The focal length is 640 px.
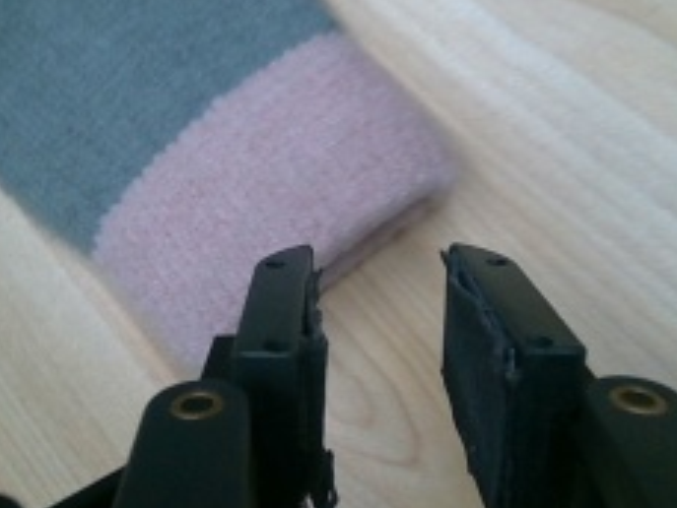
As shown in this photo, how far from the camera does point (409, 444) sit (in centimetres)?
14.9

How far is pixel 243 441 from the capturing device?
0.06m

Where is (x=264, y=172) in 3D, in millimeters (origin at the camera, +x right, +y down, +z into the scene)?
(-18, -19, 152)

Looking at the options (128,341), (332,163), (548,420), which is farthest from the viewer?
(128,341)

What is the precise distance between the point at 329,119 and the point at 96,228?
0.229ft

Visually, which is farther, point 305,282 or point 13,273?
point 13,273

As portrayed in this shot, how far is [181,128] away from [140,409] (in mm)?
73

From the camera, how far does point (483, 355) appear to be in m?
0.08

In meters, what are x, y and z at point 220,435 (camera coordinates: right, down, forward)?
(-0.012, 0.018, 0.063)

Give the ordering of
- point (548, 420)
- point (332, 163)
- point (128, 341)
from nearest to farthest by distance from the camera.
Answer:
point (548, 420), point (332, 163), point (128, 341)

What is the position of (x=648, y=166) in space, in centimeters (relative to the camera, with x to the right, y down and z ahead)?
(7.3, -2.1, 15.3)

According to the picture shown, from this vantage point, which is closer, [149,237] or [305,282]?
[305,282]

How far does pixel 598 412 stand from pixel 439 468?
0.09m

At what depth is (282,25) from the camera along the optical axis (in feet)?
0.56

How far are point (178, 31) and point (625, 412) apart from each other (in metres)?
0.15

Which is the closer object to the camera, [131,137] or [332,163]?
[332,163]

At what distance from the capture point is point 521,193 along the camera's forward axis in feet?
0.51

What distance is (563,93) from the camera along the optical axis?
0.16 m

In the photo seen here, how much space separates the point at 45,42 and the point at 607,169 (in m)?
0.16

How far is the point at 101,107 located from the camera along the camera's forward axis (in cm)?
17.7

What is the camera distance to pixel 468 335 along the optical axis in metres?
0.09

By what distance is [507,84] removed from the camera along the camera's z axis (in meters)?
0.16

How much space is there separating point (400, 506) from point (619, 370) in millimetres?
58
